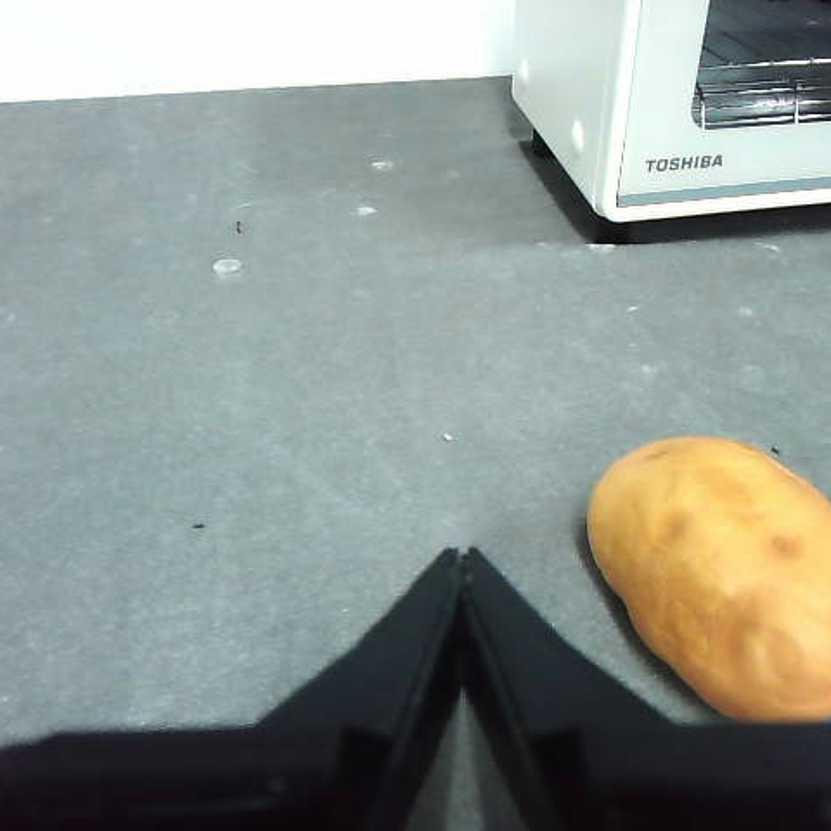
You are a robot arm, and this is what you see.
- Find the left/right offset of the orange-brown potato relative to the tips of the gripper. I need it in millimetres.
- right: 69 mm
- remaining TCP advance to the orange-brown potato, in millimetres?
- about 64 mm
